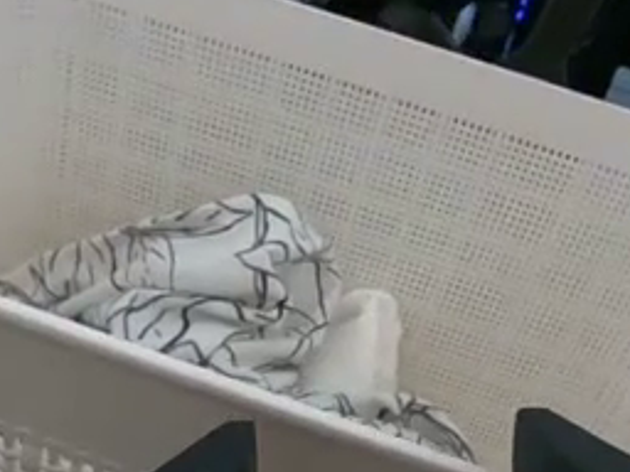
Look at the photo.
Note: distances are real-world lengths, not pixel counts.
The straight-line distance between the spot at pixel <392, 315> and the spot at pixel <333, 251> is 2 in.
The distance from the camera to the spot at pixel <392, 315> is 15 in.
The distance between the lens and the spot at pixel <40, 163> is 16 in.
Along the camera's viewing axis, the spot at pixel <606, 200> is 15 in out.
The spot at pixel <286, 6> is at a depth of 15 in.
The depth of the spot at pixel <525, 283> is 16 in.
